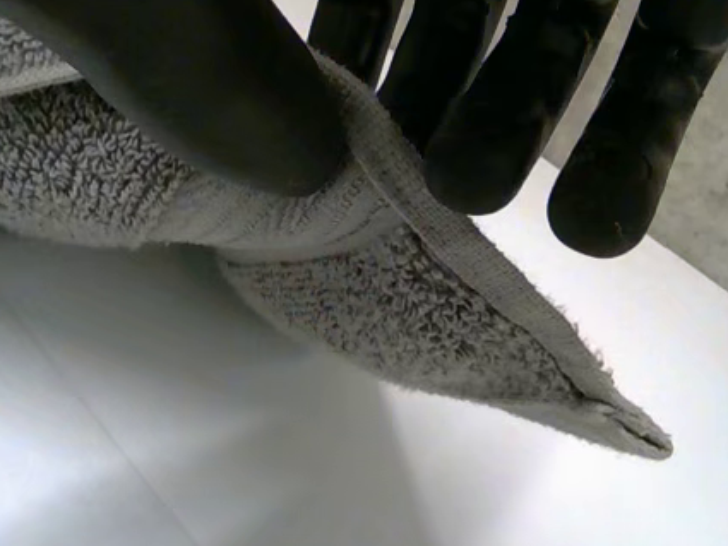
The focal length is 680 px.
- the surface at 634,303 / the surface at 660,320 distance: 2.2 centimetres.
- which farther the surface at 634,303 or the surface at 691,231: The surface at 691,231.
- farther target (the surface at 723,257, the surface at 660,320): The surface at 723,257.
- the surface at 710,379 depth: 45.8 centimetres.
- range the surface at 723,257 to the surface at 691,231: 3.6 centimetres.
